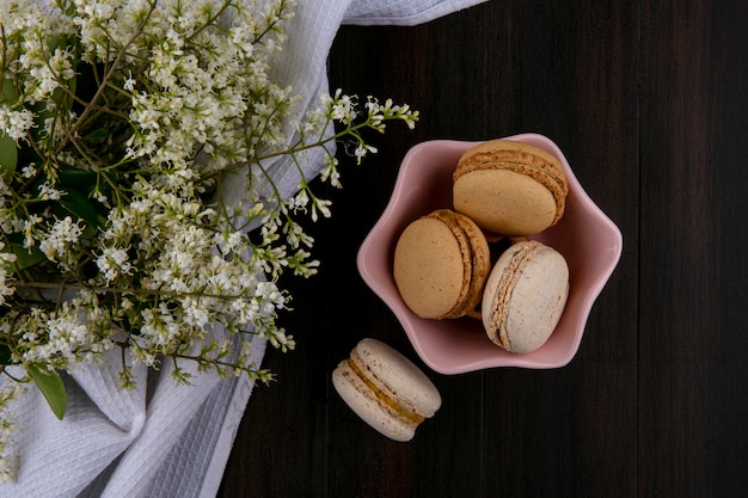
How much distance separates the camera from the macaron filling at (521, 167)?
Roughly 17.8 inches.
Please report the distance between the lens and the macaron shell at (507, 190).
Depth: 17.7 inches.
Depth reading at pixel (649, 83)?
I'd estimate 20.9 inches.
